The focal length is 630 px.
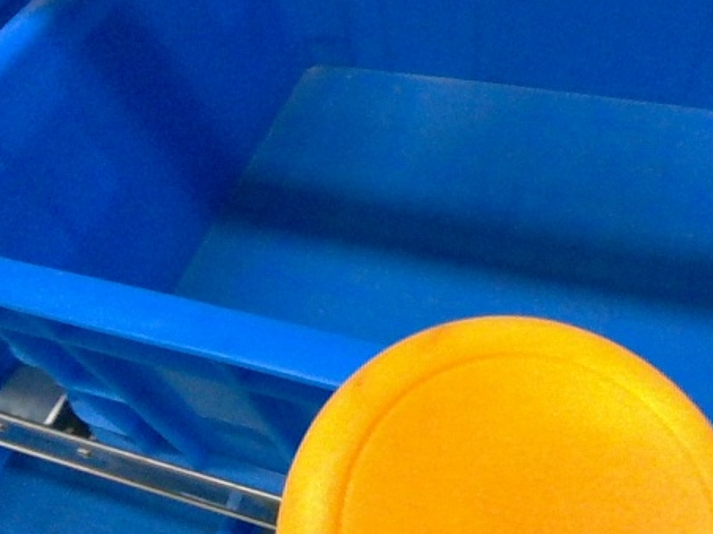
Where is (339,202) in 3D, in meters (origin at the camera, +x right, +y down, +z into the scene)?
(-0.010, -0.042, 0.416)

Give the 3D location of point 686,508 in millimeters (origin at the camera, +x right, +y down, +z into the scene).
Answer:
(35, 26, 64)

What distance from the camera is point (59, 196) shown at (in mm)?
286

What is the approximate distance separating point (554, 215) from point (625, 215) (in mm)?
43

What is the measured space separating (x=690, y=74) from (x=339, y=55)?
243 millimetres

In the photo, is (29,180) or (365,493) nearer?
(365,493)

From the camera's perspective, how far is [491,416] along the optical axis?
7.1 cm

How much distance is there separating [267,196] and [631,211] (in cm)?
23.3

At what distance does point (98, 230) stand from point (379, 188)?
0.584 feet

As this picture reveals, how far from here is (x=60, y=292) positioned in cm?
18.3

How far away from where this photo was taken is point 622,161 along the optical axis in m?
0.403

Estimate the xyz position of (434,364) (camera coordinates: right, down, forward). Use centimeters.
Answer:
(0.9, 1.2, 7.4)

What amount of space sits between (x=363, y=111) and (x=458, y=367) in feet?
1.328

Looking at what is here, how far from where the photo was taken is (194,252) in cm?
39.9

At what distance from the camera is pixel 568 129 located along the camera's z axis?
424mm

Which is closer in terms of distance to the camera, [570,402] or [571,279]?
[570,402]

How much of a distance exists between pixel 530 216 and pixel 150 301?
0.274 meters

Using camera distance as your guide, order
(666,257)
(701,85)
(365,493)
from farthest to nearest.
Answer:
1. (701,85)
2. (666,257)
3. (365,493)

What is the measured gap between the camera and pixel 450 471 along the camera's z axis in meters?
0.070

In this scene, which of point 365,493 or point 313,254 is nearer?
point 365,493

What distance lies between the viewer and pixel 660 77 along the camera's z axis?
0.408 meters

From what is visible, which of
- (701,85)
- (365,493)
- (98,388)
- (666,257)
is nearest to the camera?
(365,493)

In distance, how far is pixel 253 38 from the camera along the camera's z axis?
417 millimetres
